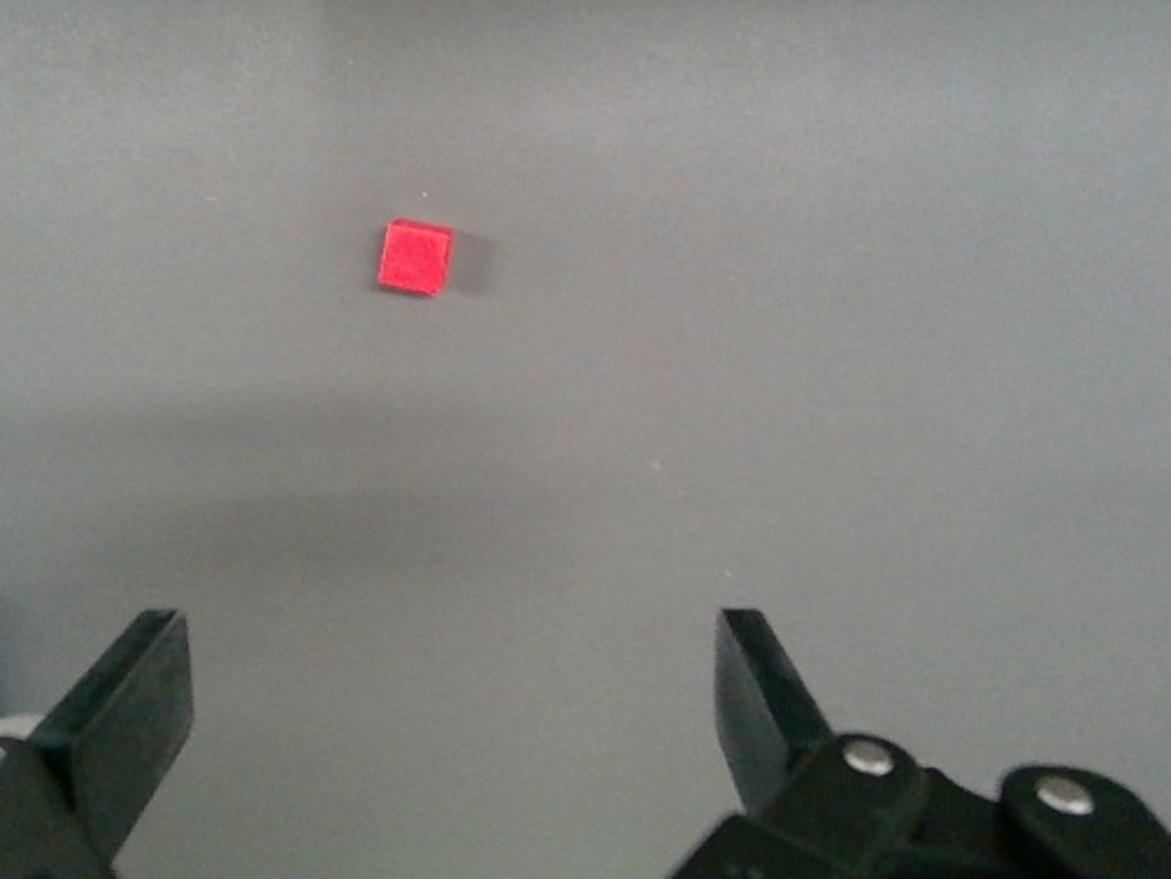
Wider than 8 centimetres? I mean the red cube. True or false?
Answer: False.
